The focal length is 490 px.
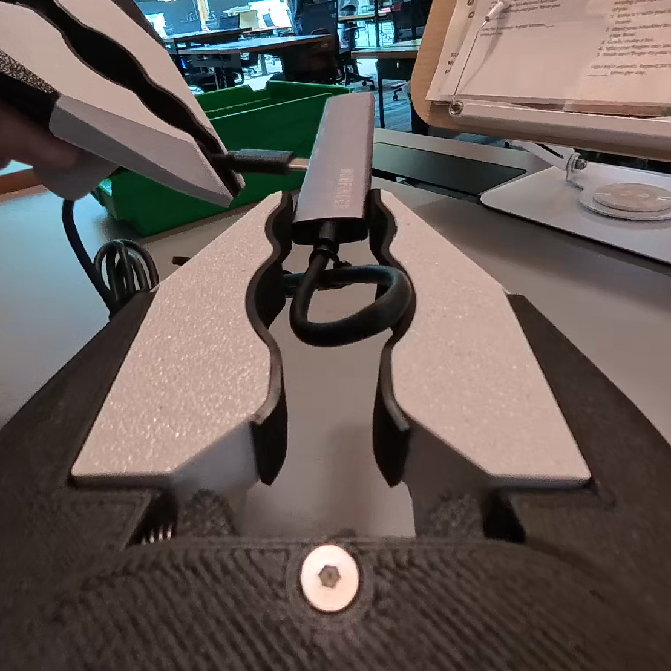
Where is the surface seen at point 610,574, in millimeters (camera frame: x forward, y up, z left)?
(60, -25, -30)

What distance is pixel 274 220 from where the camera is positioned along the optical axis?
0.374 feet

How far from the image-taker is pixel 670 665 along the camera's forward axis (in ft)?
0.17

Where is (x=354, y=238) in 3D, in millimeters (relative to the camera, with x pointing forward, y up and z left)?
(136, 29, -5)

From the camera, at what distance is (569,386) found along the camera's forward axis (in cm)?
7.9

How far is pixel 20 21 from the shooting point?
0.456 feet

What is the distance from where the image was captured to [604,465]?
7.0 centimetres

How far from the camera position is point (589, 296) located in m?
0.32

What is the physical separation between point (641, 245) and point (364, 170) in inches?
12.00

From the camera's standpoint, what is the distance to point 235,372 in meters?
0.08

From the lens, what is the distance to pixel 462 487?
70 millimetres

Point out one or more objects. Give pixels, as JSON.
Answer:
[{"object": "coiled black cable", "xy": [120, 268]}, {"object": "green bin", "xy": [252, 137]}]
